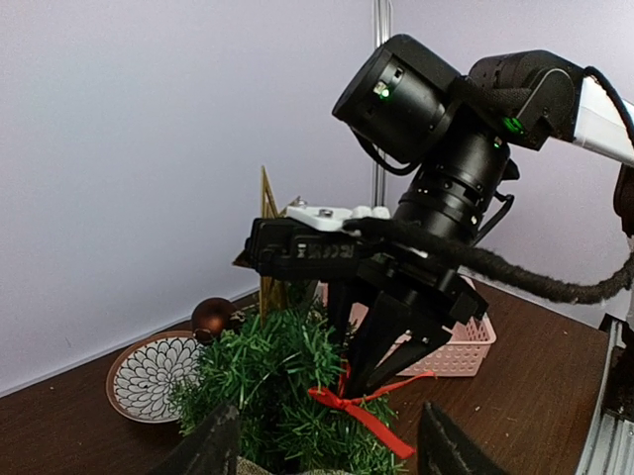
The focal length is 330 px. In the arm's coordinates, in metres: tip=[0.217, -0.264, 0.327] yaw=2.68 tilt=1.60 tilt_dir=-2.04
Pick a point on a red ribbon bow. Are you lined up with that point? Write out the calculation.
Red ribbon bow: pixel (322, 395)
Going straight down, the gripper lands: below the picture
Gap right in the picture ≈ -0.004 m
Gap up in the picture ≈ 0.066 m
Picture right, in the arm's axes = (cos(yaw), sin(yaw)) = (cos(2.68), sin(2.68)) = (-0.895, 0.445)
Picture up, in the arm's axes = (-sin(yaw), cos(yaw)) = (-0.445, -0.895)
Move = gap right × picture right + gap up × picture up = -0.004 × (-0.895, 0.445) + 0.066 × (-0.445, -0.895) = (-0.026, -0.061) m
Goal = tip + move = (0.217, -0.264) + (-0.026, -0.061) = (0.191, -0.325) m
Length of the move = √((-0.026)² + (-0.061)²) = 0.066 m
Lined up (within 0.02 m)? 0.066 ≥ 0.02, so no
